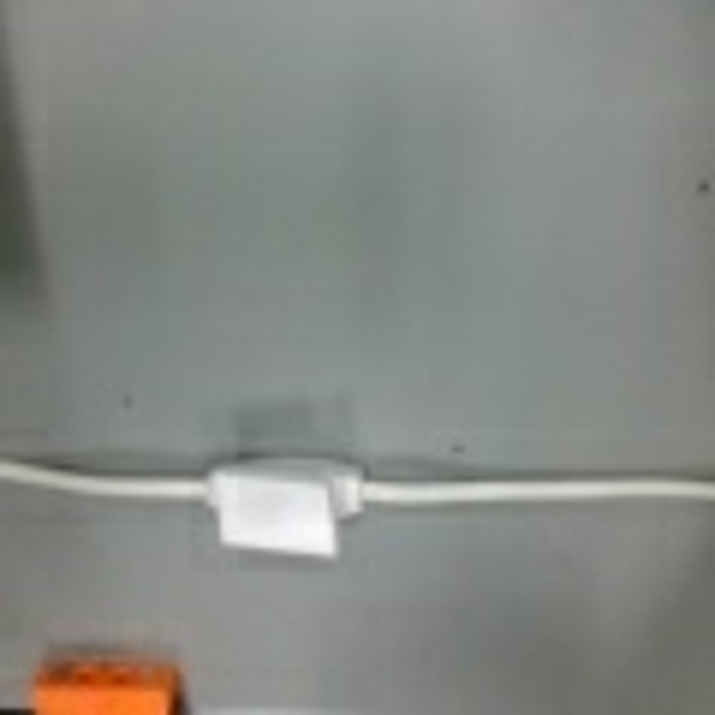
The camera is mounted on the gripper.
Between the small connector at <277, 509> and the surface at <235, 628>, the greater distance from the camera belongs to the surface at <235, 628>.
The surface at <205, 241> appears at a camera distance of 31 centimeters.
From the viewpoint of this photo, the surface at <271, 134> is 29 centimeters away.
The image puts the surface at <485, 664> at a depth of 37 centimeters.
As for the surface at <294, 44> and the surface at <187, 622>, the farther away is the surface at <187, 622>.
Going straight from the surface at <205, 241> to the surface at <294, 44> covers 7 centimeters.
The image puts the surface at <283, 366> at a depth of 32 centimeters.
